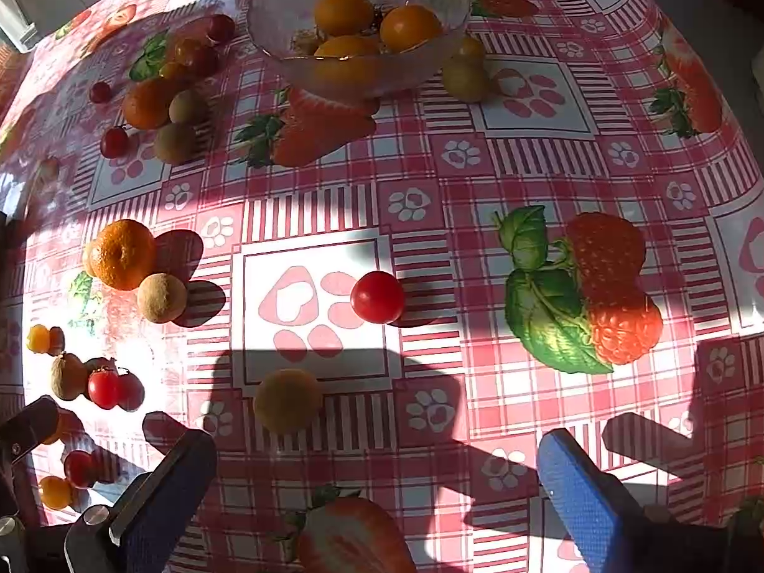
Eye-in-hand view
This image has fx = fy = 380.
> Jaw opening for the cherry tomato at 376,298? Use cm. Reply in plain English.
For the cherry tomato at 376,298, the width is 2.1 centimetres.
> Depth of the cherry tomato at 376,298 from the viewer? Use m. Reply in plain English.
The camera is separated from the cherry tomato at 376,298 by 0.149 metres.
